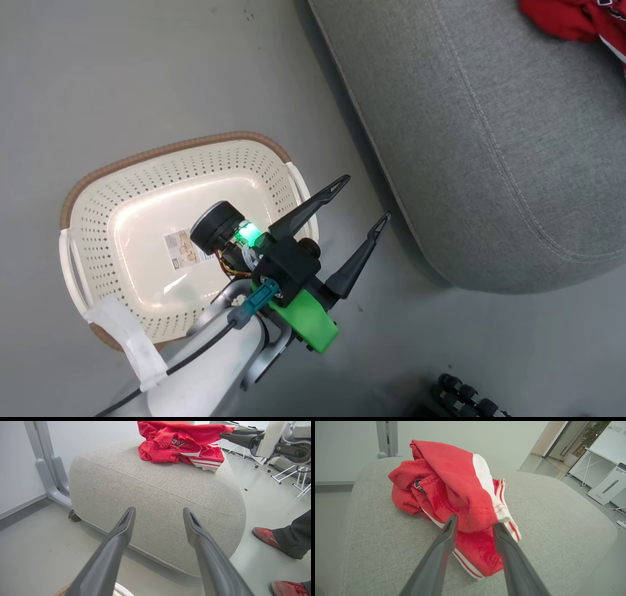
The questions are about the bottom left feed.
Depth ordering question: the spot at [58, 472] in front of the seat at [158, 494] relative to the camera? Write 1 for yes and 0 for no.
0

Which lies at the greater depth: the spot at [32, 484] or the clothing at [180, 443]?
The spot at [32, 484] is further away.

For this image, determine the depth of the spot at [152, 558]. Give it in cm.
Approximately 38.7 centimetres.

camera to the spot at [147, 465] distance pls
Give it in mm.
323 millimetres or so.

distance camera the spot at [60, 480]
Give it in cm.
Estimated at 55.0 centimetres.

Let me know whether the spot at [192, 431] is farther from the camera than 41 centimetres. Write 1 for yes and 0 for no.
0

